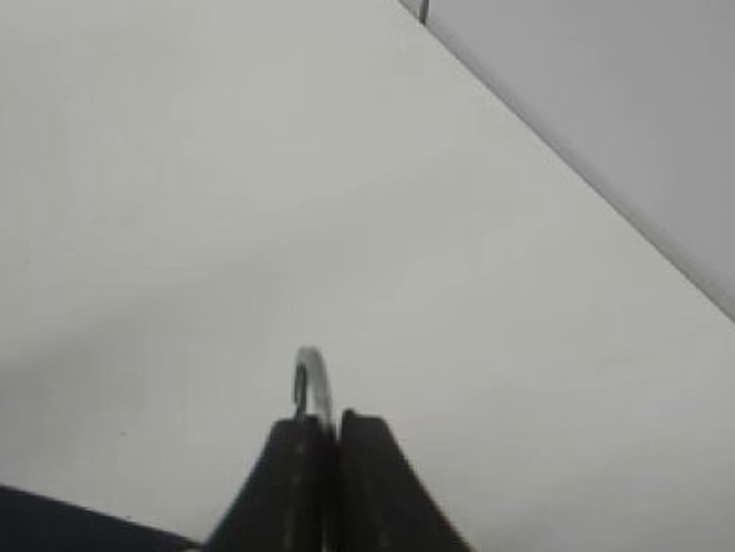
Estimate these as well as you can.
Query: Along the viewing direction, how far away is the surface at (148, 193)? Roughly is fine. Reply in plain English.
Result: Its depth is about 42 centimeters.
Query: How far from the camera would you say the surface at (12, 384) is? Roughly is fine. Reply in plain English.
Result: I'd say 36 centimeters.
Query: Which is more close to camera, the surface at (286, 549) or the surface at (152, 511)? Reply in plain English.
Result: Pretty sure it's the surface at (286, 549).
Query: What distance is the surface at (140, 394) from the camera at? Roughly is fine. Reply in plain English.
Result: Maybe 36 centimeters.
Query: how far away is the surface at (690, 356) from the camera in this shot
Roughly is fine. Reply in plain English.
Result: Somewhere near 38 centimeters.
Query: Estimate the distance between the camera and the surface at (339, 23). Roughly is fine. Reply in plain English.
Result: Roughly 48 centimeters.
